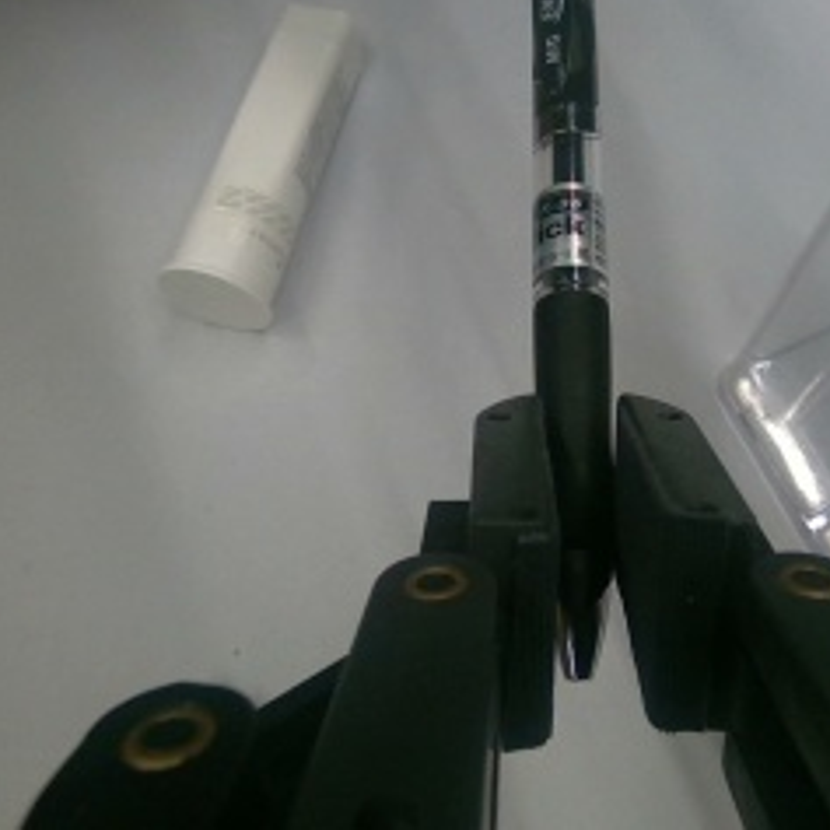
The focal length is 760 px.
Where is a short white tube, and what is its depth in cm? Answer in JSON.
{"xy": [264, 162], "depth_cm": 18.5}
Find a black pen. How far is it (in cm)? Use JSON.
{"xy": [562, 215], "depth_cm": 9.9}
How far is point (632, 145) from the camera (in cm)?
21.4
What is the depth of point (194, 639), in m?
0.17
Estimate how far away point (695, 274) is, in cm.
19.9
